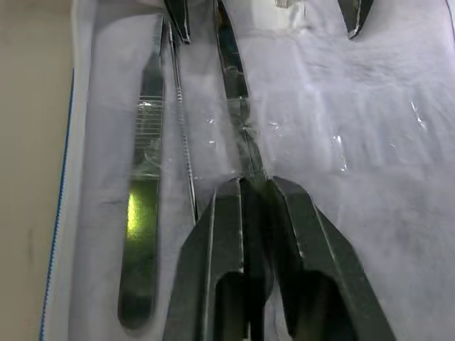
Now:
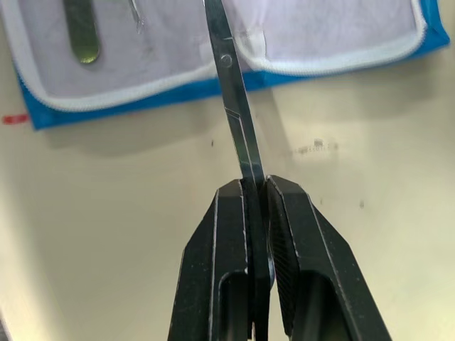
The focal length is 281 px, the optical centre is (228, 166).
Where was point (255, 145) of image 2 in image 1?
moved
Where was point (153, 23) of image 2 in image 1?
hidden
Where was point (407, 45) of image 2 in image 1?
out of view
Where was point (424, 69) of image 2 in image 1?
out of view
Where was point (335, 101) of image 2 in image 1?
out of view
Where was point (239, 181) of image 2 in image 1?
on the gripper
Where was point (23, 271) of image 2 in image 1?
out of view
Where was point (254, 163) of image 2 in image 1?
moved
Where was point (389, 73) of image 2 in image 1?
out of view
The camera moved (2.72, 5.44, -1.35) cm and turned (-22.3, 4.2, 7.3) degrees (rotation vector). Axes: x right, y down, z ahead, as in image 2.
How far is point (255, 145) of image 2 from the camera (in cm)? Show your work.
Same point in image 1: it moved, so can't triangulate
Depth by eye ≈ 10.6 cm
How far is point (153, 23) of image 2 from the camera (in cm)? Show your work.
Same point in image 1: hidden, so can't triangulate
Depth by eye ≈ 11.7 cm
